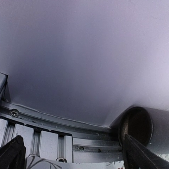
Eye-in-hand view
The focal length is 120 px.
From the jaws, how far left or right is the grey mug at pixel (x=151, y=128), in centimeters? Right 10.0cm
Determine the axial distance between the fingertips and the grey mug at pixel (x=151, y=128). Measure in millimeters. Roughly 24mm
